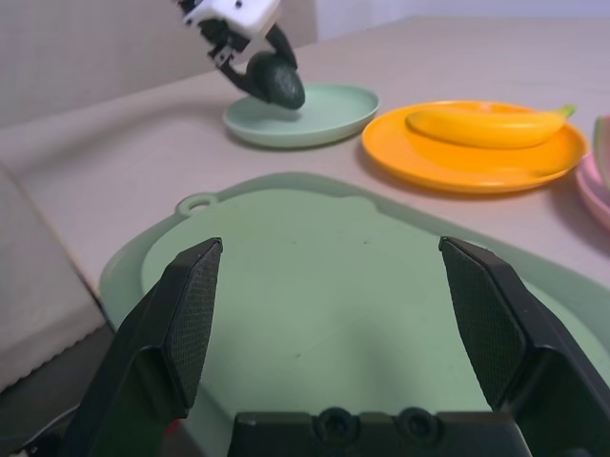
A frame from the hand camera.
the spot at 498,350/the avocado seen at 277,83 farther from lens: avocado seen at 277,83
